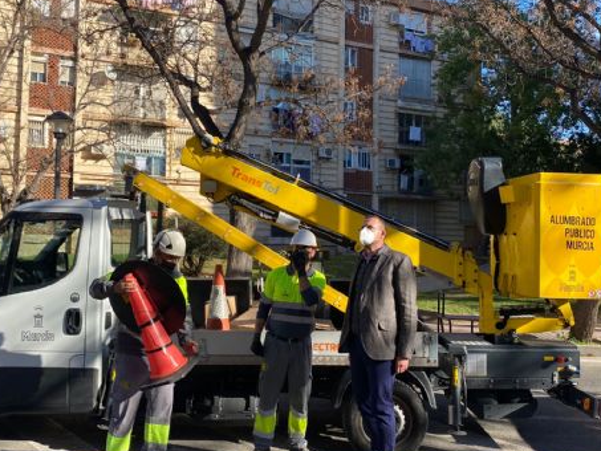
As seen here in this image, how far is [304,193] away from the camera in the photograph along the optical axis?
689 centimetres

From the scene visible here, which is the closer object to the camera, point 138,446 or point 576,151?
point 138,446

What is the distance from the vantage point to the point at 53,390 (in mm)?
5886

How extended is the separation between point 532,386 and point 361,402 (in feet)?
6.25

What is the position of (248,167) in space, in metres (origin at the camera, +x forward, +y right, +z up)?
(7.00, -0.49, 0.54)

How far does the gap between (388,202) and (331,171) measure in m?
4.67

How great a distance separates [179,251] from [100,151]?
936 inches

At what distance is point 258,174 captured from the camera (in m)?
6.97

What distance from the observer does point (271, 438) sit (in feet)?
18.5

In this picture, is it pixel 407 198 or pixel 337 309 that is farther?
pixel 407 198

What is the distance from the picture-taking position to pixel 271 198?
22.7 feet

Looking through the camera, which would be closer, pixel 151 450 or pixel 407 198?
pixel 151 450

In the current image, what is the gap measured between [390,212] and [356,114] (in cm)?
2153

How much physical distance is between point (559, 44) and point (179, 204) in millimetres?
9540

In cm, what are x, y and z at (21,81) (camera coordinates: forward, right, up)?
(3003, -1125, 582)

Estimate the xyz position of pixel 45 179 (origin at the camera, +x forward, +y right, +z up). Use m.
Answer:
(30.72, -10.50, 1.89)

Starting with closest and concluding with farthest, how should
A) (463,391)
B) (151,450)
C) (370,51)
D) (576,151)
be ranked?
(151,450)
(463,391)
(576,151)
(370,51)

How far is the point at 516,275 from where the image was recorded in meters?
6.22

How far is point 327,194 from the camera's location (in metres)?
6.97

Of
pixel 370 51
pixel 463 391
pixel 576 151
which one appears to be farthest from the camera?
pixel 370 51

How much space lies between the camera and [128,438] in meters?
4.94

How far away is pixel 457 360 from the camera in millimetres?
6086

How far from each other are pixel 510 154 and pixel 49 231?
26.7 metres
